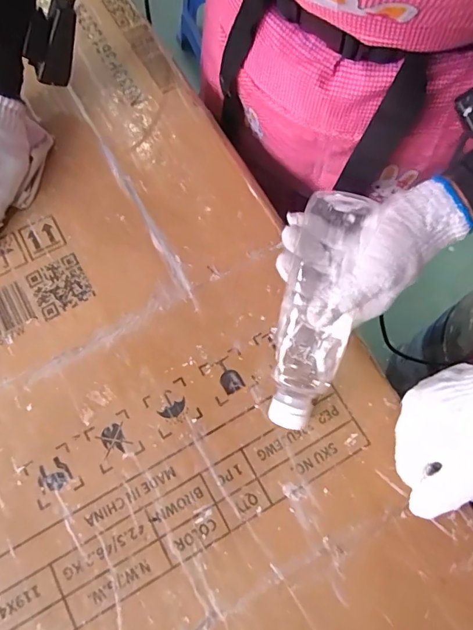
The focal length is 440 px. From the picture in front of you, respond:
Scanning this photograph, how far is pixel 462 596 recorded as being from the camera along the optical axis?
340mm

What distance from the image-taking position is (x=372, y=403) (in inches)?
15.11

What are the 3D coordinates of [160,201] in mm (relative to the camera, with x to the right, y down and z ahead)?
(-75, -112, 440)

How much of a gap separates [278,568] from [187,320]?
215 millimetres

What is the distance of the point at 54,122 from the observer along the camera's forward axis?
0.473 metres

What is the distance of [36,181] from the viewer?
0.442 meters

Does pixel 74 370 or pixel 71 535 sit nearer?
pixel 71 535

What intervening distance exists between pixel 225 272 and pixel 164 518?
0.218m

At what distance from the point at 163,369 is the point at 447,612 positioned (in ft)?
0.954

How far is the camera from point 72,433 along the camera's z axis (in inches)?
14.71

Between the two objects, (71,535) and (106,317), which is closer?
(71,535)

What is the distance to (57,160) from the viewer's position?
45.8 centimetres

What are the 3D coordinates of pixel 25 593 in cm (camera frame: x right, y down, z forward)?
(-15.9, 21.1, 33.6)

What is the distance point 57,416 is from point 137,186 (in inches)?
9.12

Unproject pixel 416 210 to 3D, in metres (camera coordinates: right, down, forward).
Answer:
(0.128, -0.074, 0.315)

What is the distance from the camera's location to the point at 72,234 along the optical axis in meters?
0.428

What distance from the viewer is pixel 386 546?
13.77 inches

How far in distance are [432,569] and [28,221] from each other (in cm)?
46.6

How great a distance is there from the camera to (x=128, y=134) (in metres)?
0.463

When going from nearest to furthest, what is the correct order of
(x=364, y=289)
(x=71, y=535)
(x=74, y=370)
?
(x=364, y=289) → (x=71, y=535) → (x=74, y=370)

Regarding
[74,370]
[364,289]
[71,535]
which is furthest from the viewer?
[74,370]

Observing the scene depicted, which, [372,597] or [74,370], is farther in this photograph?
[74,370]

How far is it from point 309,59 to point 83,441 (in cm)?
36.3
